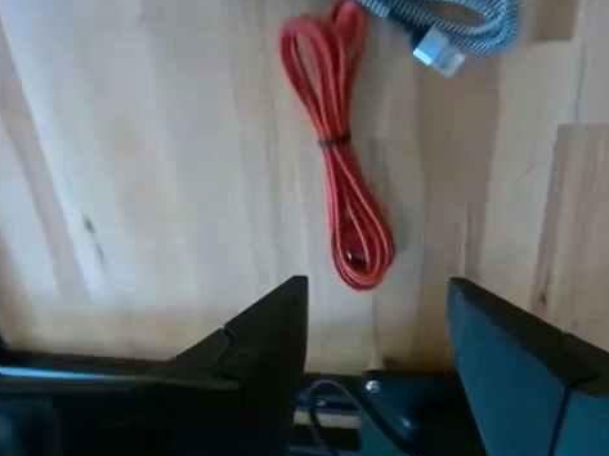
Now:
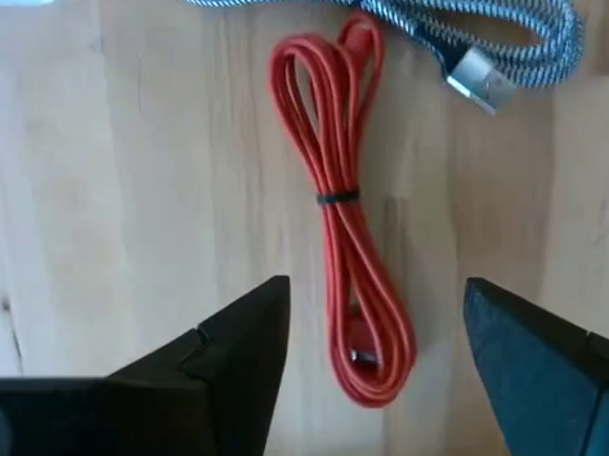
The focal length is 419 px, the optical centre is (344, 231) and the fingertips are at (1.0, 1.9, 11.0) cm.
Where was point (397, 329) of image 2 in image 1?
[379, 236]
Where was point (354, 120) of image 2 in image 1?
[345, 85]
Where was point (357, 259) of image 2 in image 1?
[350, 188]
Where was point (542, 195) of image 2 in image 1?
[488, 136]
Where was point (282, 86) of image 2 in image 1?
[289, 58]
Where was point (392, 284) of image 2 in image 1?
[376, 204]
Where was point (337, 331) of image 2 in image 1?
[336, 239]
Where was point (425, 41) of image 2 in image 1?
[397, 22]
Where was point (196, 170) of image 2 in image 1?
[224, 117]
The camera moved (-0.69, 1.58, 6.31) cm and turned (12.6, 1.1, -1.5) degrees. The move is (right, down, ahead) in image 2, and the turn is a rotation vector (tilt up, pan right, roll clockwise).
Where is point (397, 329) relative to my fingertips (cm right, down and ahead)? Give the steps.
In image 1: (379, 236)
Lens distortion: small
With the camera's turn undone = (379, 236) rotated by (-12.6, -1.1, 1.5) degrees = (370, 331)
Disparity in x = 370 - 397 = -27 px
Pixels from centre = 370 - 344 = 26 px
Depth = (focal length · move right - pixels from centre · move ahead) / disparity = (419 · (-0.69) - 26 · 6.31) / (-27) = (-289.11 - 164.06) / (-27) = -453.17 / (-27) = 16.8 cm
Right of the camera = (x - centre x) · depth / focal length = (397 - 344) · 16.8 / 419 = 2.1 cm
Down from the camera = (y - centre y) · depth / focal length = (329 - 231) · 16.8 / 419 = 3.9 cm
Offset = (right, down, depth) - fingertips = (2.1, 3.9, 16.8) - (1.0, 1.9, 11.0) = (1.1, 2.0, 5.8) cm
Between the fingers? no
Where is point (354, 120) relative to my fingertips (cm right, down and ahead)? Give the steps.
In image 1: (345, 85)
Lens distortion: small
With the camera's turn undone = (345, 85) rotated by (-12.6, -1.1, 1.5) degrees = (340, 182)
Disparity in y = 182 - 120 = 62 px
Pixels from centre = 182 - 231 = -49 px
Depth = (focal length · move down - pixels from centre · move ahead) / disparity = (419 · 1.58 - (-49) · 6.31) / 62 = (662.02 - (-309.19)) / 62 = 971.21 / 62 = 15.7 cm
Right of the camera = (x - centre x) · depth / focal length = (354 - 344) · 15.7 / 419 = 0.4 cm
Down from the camera = (y - centre y) · depth / focal length = (120 - 231) · 15.7 / 419 = -4.2 cm
Offset = (right, down, depth) - fingertips = (0.4, -4.2, 15.7) - (1.0, 1.9, 11.0) = (-0.6, -6.1, 4.7) cm
Between the fingers? no
